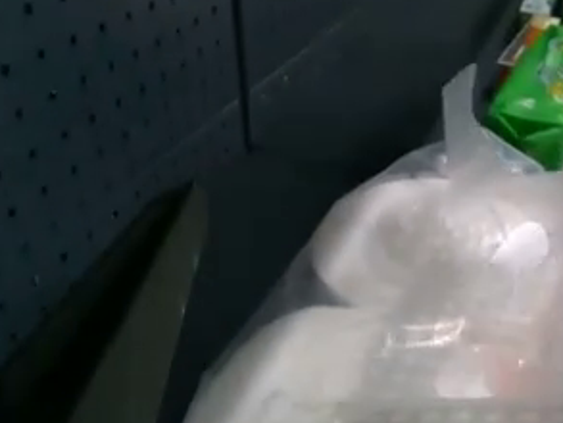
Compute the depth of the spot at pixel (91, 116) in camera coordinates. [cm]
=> I'd estimate 43.2 centimeters.
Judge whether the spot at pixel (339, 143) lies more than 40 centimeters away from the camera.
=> yes
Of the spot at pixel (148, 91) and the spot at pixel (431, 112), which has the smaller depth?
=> The spot at pixel (148, 91) is closest.
